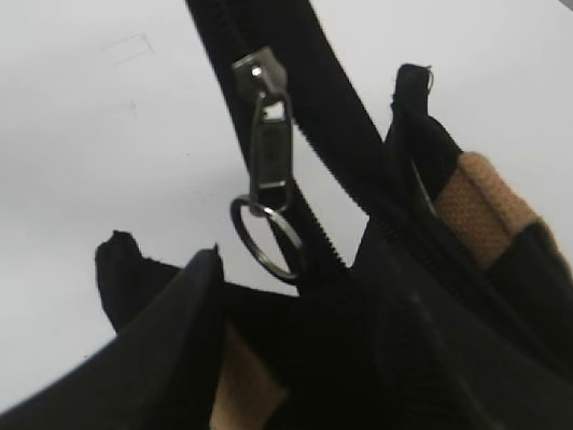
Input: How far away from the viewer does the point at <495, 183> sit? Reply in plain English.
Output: The point at <495, 183> lies at roughly 134 millimeters from the camera.
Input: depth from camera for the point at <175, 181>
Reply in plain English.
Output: The image puts the point at <175, 181> at a depth of 372 millimeters.
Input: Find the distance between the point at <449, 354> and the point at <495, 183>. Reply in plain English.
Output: Taking depth into account, the point at <449, 354> and the point at <495, 183> are 68 millimeters apart.
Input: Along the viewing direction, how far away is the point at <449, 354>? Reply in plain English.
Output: The distance between the lens and the point at <449, 354> is 79 millimeters.
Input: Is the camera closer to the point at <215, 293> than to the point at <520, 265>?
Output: Yes
